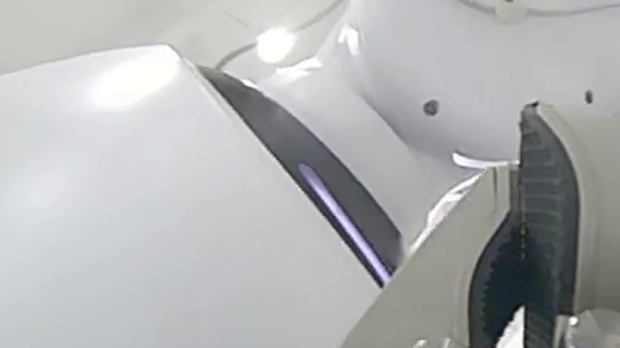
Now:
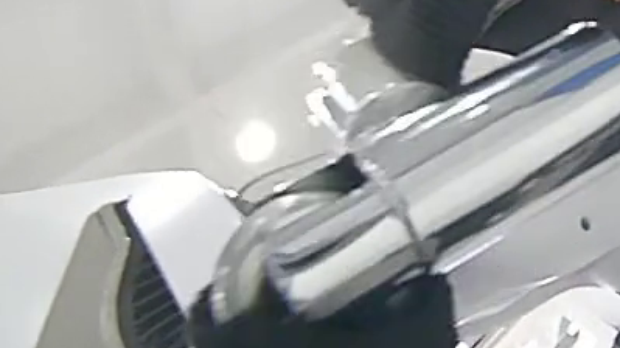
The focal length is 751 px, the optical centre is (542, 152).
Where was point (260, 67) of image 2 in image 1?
out of view
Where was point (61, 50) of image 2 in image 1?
out of view
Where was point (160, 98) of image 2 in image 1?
[173, 4]
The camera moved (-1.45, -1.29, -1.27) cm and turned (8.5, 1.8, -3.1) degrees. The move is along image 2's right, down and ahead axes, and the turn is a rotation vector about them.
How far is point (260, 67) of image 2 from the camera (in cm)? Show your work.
Same point in image 1: out of view, so can't triangulate
Depth by eye ≈ 396.4 cm
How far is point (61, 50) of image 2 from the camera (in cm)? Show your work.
Same point in image 1: out of view, so can't triangulate
Depth by eye ≈ 335.3 cm
